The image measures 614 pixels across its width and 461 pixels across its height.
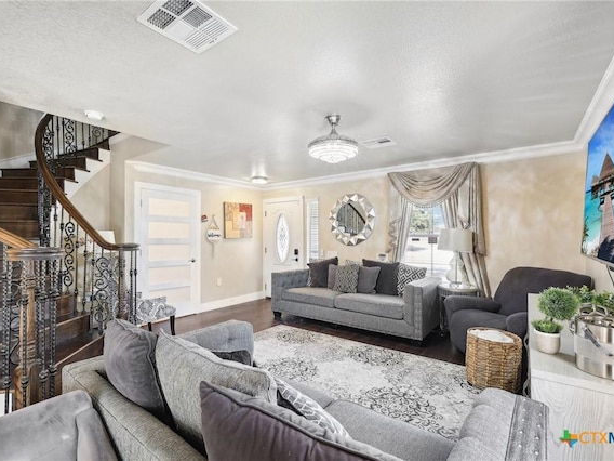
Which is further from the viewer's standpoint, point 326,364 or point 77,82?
point 326,364

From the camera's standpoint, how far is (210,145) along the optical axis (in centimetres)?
367

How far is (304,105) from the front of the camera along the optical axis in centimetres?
251

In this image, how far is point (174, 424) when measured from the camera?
3.91ft

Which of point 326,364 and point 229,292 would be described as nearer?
point 326,364

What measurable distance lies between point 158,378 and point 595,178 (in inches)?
136

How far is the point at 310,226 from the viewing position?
595cm

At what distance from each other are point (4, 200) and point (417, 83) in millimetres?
4508

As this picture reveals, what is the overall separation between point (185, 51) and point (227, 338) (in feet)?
5.95

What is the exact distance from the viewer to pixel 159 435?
1.01 meters

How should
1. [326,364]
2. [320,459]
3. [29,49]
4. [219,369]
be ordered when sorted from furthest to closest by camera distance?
[326,364] > [29,49] > [219,369] > [320,459]

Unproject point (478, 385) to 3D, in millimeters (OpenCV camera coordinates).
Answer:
(1435, 1300, 2594)

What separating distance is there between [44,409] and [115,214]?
13.0 feet

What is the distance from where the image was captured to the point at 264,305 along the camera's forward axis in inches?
229

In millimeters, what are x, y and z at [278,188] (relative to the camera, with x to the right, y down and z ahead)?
(-594, -861, 6381)

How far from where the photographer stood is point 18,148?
4.34 metres

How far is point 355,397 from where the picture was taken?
2.52m

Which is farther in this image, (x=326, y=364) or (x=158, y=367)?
(x=326, y=364)

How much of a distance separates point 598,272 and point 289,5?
3.43 m

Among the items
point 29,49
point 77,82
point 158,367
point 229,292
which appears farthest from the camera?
point 229,292

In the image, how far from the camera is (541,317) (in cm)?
233

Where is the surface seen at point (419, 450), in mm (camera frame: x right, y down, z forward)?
(437, 852, 1197)

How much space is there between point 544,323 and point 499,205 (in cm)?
263
